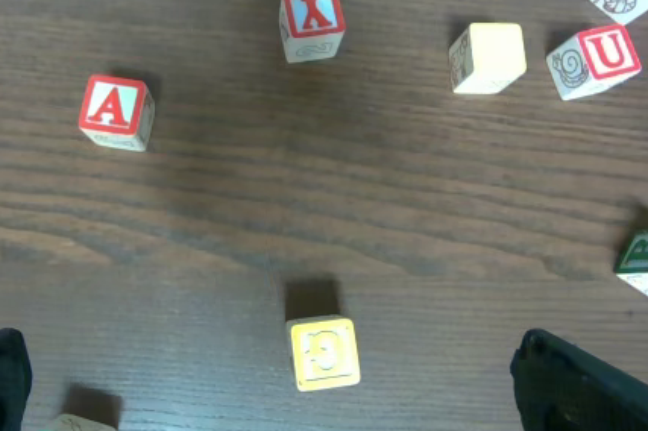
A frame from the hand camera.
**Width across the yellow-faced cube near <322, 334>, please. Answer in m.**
Approx. 0.030 m

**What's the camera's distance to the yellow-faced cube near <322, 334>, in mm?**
Approx. 233 mm

